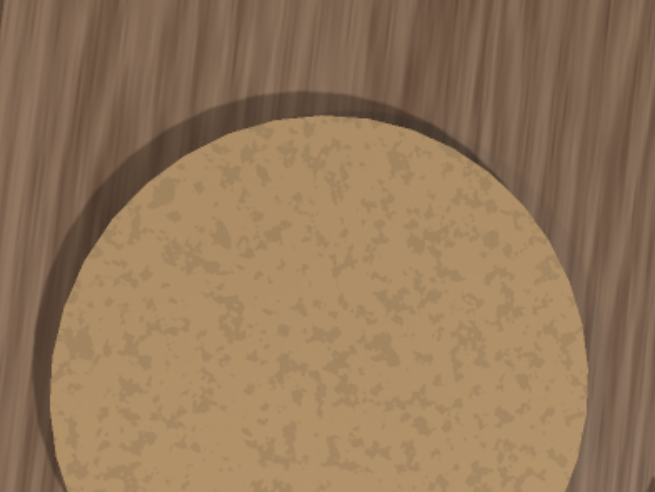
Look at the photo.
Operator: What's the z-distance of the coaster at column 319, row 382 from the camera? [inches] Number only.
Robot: 7.1
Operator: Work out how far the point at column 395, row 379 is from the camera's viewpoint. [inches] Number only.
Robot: 7.2
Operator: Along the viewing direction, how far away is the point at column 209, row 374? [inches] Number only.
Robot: 7.0
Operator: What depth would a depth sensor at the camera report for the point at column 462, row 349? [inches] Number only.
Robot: 7.3
